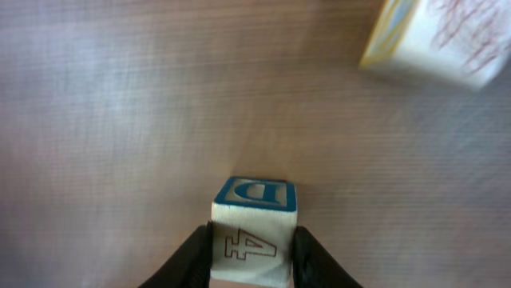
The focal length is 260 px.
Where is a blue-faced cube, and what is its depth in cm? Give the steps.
Location: (254, 210)
Endpoints: (213, 228), (292, 235)
Size in the image = sqrt((292 - 213)**2 + (235 - 228)**2) = 79 px
Real size ~ 2.7 cm
Depth = focal length * real size / size in the image = 260 * 2.7 / 79 = 8.9 cm
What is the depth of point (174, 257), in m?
0.068
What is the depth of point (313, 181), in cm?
11.6
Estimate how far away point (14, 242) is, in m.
0.130
